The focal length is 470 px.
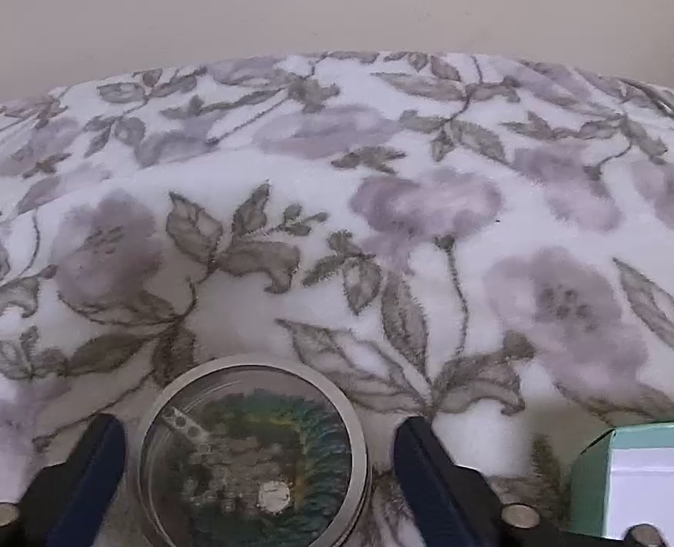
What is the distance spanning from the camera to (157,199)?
0.756 ft

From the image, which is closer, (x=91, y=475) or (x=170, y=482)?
(x=91, y=475)

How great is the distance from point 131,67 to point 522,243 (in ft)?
1.08

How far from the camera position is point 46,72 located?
0.34 m

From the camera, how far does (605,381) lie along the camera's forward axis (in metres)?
0.16

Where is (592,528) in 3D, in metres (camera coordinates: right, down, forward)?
(0.077, 0.070, 0.108)

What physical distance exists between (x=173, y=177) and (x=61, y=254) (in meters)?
0.07

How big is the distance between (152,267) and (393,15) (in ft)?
0.80

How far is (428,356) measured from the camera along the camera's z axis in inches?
6.70

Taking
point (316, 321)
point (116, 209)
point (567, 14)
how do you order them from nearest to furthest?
1. point (316, 321)
2. point (116, 209)
3. point (567, 14)

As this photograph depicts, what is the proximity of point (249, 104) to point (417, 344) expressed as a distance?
190 mm

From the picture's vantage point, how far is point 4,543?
0.05 meters

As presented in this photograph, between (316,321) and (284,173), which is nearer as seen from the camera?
(316,321)

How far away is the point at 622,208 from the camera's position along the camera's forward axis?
0.689ft

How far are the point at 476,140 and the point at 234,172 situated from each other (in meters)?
0.13

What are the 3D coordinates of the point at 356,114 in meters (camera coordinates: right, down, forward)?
(0.014, -0.091, 0.263)

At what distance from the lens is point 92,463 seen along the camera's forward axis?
81mm

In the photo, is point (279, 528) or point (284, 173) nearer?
point (279, 528)

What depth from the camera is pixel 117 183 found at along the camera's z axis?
0.795ft

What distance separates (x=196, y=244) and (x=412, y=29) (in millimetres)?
228

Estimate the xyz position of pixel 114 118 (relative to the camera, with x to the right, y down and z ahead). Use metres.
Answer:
(-0.152, -0.111, 0.293)

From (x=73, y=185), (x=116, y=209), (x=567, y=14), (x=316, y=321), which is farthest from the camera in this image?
(x=567, y=14)

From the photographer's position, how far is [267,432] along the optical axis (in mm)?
125
